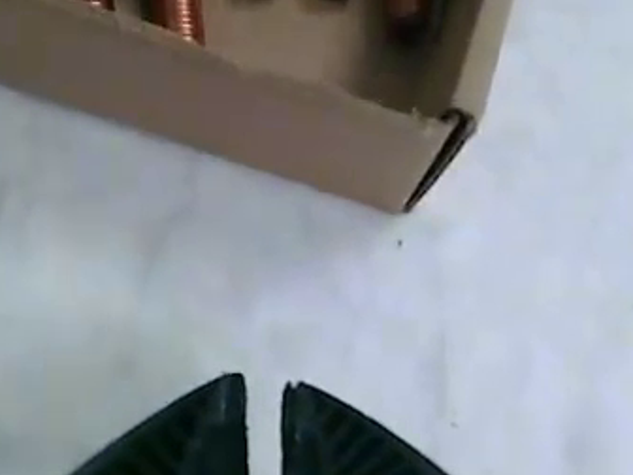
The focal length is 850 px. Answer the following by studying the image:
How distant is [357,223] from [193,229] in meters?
0.04

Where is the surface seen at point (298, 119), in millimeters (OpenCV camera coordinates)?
(-4, -23, 170)

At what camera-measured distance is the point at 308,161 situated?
0.615ft

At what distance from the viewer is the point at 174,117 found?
18.8cm

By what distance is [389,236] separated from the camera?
200 mm

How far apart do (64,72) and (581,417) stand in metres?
0.14

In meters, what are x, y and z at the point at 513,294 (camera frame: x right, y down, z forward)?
(0.046, 0.013, 0.198)

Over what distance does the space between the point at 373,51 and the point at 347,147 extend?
4.9cm

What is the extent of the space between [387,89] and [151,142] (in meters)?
0.06

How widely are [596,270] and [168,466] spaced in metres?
0.13

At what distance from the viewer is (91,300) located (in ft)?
0.60

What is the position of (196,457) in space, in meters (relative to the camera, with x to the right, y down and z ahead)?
(-0.017, 0.030, 0.116)

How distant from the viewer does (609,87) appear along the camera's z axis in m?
0.22

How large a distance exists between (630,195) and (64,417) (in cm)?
14.3

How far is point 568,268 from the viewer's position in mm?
202

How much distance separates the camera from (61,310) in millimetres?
181

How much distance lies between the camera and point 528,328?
0.639 ft

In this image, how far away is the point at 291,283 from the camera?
191mm
